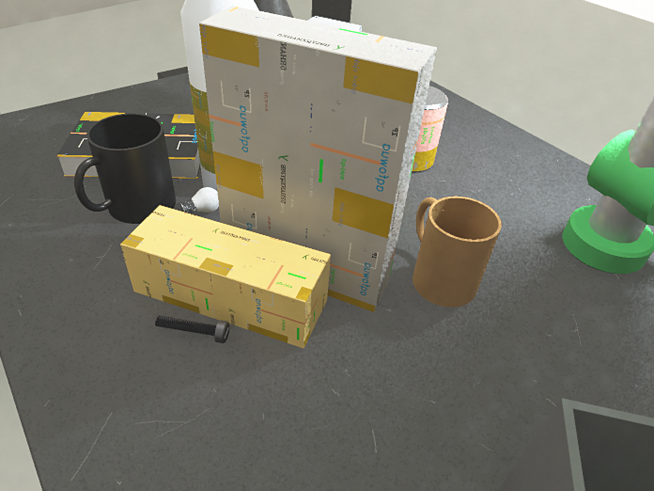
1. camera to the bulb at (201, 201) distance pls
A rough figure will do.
655 mm
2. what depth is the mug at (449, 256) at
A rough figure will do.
530 mm
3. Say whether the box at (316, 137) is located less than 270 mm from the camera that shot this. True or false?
False
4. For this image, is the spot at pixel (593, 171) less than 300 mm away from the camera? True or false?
False
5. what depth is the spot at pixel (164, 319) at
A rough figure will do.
519 mm
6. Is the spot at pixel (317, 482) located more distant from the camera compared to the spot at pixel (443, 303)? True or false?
False
